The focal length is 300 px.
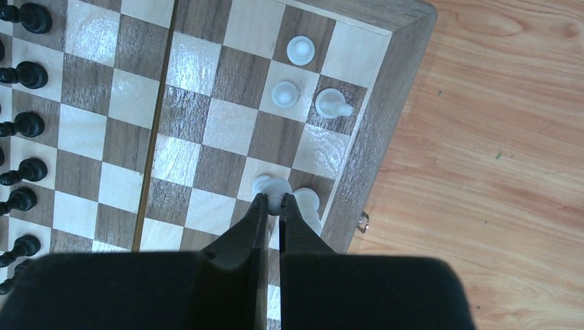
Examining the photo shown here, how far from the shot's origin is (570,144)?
21.1 cm

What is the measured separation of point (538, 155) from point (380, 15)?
159 millimetres

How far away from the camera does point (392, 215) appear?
9.03 inches

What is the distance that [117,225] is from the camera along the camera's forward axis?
206 mm

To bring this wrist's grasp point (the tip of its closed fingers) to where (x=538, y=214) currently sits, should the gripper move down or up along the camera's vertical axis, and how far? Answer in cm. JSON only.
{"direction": "down", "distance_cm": 2.0}

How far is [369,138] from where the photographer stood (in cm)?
18.7

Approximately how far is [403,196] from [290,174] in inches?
3.67

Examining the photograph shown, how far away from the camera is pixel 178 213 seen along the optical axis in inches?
7.95

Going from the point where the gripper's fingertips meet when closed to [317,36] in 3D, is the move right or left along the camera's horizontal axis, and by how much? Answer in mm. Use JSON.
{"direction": "right", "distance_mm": 22}

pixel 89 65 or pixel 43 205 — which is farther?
pixel 43 205

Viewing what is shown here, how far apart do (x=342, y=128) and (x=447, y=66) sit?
0.086 meters

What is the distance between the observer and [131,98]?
0.180m

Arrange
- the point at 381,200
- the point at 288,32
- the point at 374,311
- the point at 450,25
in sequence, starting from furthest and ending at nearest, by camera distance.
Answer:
the point at 381,200 → the point at 450,25 → the point at 288,32 → the point at 374,311

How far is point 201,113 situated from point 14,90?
0.116 meters

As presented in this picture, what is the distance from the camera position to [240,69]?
0.572ft

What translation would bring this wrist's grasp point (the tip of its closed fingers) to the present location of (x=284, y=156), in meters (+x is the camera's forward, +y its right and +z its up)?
(0.041, 0.003, 0.024)

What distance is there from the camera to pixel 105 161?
0.192m

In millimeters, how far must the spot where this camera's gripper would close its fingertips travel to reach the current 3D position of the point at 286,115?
60

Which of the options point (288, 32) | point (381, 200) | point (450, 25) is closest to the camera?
point (288, 32)

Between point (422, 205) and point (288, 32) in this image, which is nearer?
point (288, 32)

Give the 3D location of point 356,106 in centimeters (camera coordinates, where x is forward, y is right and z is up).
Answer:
(18.1, 4.1, 3.5)

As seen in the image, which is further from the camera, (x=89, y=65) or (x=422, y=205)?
(x=422, y=205)

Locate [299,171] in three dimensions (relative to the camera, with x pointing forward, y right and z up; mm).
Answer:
(193, 7, -5)

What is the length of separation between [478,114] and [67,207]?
0.966ft

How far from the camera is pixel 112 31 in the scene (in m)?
0.169

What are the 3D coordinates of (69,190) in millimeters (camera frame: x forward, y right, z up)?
(199, -149, -18)

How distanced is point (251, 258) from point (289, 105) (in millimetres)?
121
